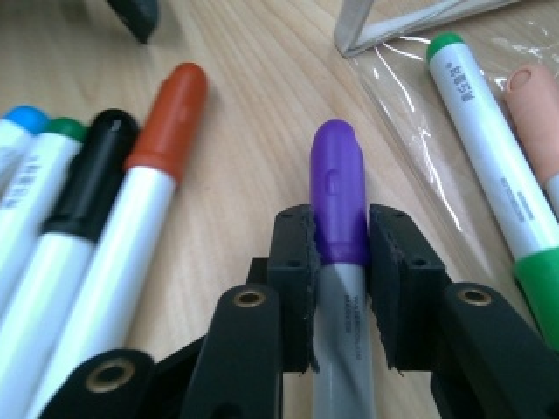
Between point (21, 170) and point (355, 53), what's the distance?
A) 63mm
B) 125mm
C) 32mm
B)
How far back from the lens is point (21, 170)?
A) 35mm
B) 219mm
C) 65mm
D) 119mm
D)
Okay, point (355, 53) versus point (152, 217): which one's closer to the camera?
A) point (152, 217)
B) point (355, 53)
A)
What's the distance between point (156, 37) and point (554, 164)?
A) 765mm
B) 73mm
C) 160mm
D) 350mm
C)
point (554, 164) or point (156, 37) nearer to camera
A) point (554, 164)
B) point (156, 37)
A)
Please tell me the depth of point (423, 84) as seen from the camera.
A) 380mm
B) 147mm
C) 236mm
B)
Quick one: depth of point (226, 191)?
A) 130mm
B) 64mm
A)
